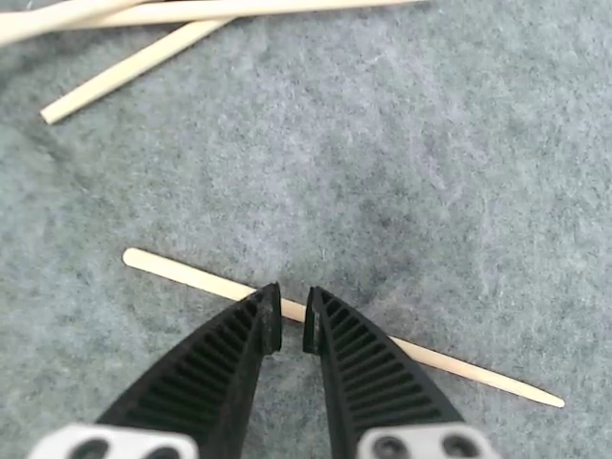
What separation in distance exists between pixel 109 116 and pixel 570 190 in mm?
205

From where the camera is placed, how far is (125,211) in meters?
0.135

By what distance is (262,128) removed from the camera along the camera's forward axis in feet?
0.512

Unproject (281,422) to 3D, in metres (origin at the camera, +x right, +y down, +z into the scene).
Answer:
(-0.011, 0.064, 0.143)

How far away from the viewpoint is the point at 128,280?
132 millimetres

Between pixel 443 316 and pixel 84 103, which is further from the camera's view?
pixel 443 316

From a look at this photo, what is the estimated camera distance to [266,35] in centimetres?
16.2

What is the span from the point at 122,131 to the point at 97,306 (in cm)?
5.5

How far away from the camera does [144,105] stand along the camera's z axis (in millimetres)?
142

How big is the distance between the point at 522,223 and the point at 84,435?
18.7 cm

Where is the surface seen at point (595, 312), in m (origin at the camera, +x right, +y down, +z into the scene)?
(0.134, 0.039, 0.206)

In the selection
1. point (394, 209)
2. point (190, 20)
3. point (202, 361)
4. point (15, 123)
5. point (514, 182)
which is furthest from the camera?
point (514, 182)

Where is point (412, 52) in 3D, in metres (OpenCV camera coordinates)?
(0.042, -0.077, 0.187)

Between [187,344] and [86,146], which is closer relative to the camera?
[187,344]

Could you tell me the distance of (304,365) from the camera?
0.149m

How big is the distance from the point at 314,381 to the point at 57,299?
0.276 feet

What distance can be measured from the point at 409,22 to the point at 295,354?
147 millimetres

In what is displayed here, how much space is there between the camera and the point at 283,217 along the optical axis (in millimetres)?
154

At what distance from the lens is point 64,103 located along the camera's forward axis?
0.130m

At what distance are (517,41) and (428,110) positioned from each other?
0.231 ft

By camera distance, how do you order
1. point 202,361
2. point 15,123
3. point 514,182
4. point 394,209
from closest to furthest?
point 202,361 < point 15,123 < point 394,209 < point 514,182

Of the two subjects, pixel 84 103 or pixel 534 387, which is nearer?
pixel 84 103

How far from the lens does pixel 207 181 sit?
5.75 inches
